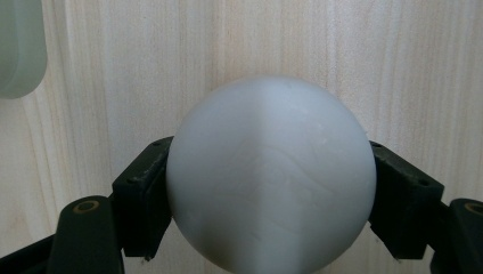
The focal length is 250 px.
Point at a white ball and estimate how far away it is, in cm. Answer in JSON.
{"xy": [270, 174], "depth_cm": 6.5}
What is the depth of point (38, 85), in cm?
11.7
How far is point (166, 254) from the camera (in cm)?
13.0
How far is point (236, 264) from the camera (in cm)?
6.9
